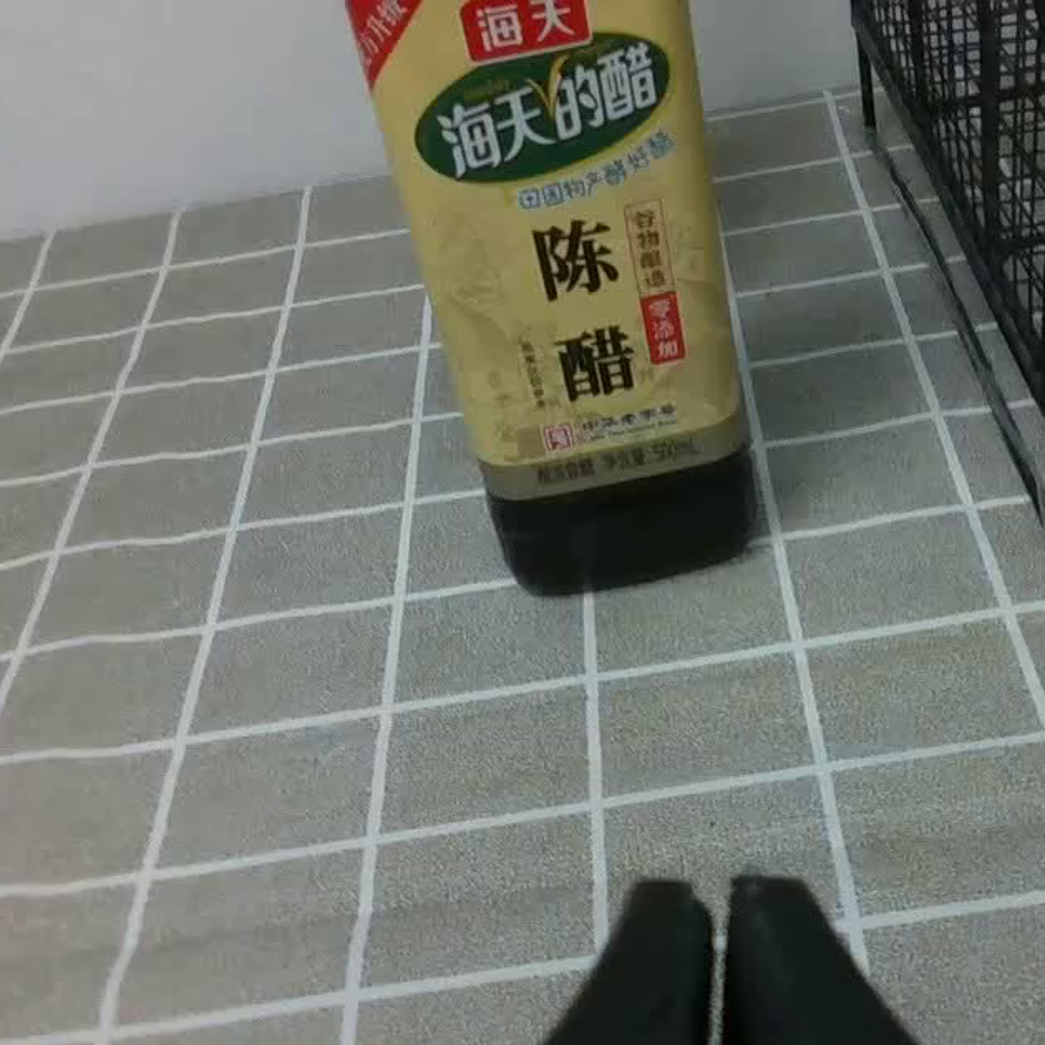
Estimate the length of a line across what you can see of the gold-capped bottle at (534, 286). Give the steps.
Actual span ≈ 6.8 cm
Endpoints: (429, 302), (725, 258)
Apparent span = √((725 - 429)² + (302 - 258)²) = 299 px
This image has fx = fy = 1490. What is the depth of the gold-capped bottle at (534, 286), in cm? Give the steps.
Depth = focal length · actual span / apparent span = 1490 · 6.8 / 299 = 33.9 cm
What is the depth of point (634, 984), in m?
0.10
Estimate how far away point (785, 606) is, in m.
0.38
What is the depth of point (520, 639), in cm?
38.3
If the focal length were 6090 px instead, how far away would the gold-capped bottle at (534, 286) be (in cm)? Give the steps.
Depth = focal length · actual span / apparent span = 6090 · 6.8 / 299 = 138.5 cm
